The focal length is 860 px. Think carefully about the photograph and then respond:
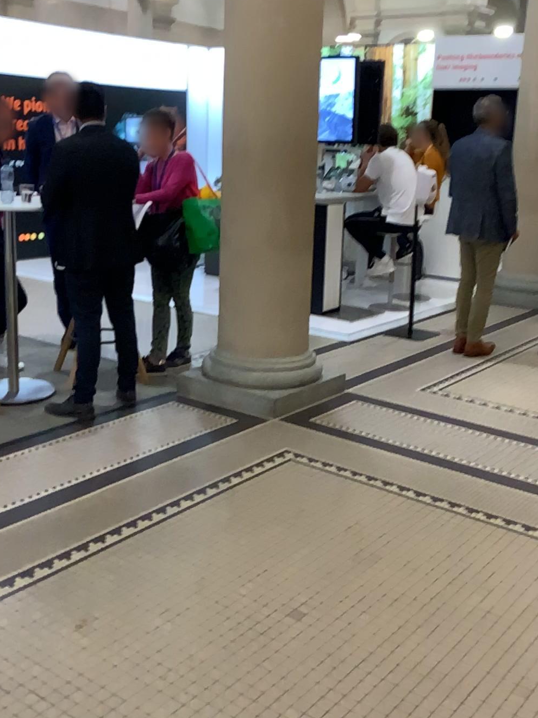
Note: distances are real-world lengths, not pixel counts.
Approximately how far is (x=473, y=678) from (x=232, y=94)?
10.4 feet

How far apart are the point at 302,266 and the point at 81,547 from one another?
220 centimetres

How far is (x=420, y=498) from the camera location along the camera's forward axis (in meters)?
3.70

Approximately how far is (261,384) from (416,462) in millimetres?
1065

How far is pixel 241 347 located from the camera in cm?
483

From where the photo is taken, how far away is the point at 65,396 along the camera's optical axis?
15.6ft

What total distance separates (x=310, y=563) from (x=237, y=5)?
2.90 metres

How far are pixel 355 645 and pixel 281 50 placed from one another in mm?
3026

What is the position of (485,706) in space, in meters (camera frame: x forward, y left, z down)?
(2.38, -0.59, 0.94)

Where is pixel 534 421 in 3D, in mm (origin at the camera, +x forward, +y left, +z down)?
(4687, -1444, 338)

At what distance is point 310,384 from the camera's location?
4.92 meters

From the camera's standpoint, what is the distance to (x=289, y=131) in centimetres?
452

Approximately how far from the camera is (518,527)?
3.45 metres

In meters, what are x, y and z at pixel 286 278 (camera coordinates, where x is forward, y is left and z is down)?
(4.74, -0.09, -0.44)

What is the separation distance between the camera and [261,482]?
12.5 ft

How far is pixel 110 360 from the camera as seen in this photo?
4.67 m

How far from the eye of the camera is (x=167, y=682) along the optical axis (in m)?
2.44
